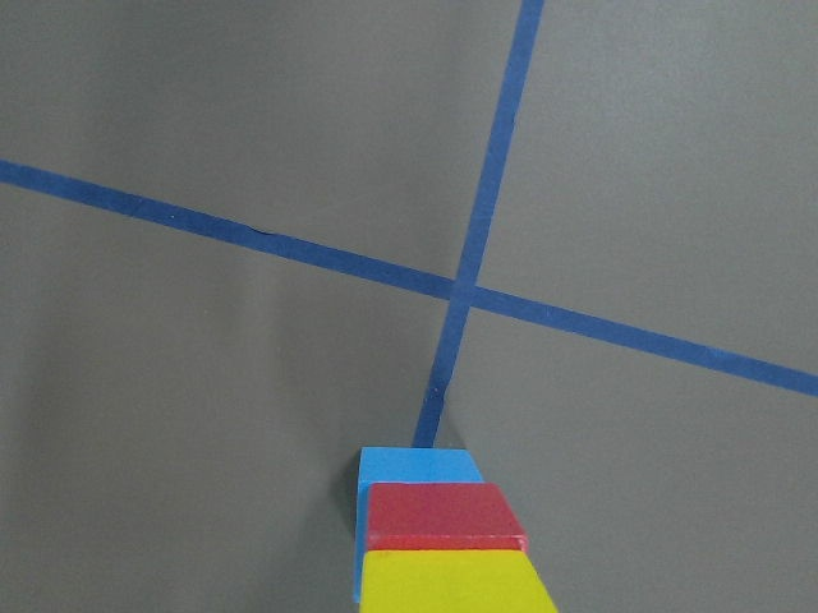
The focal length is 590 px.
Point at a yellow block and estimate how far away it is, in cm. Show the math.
Pixel: (476, 580)
Endpoints: (363, 581), (540, 581)
Size in pixels = 540 - 363 = 177 px
True size ≈ 4.8 cm
Distance from the camera = focal length · true size / size in pixels = 590 · 4.8 / 177 = 16.0 cm
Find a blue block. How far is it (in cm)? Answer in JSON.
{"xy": [385, 465], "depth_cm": 24.9}
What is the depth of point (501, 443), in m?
0.277
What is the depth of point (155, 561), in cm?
27.3
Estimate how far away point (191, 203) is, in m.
0.268
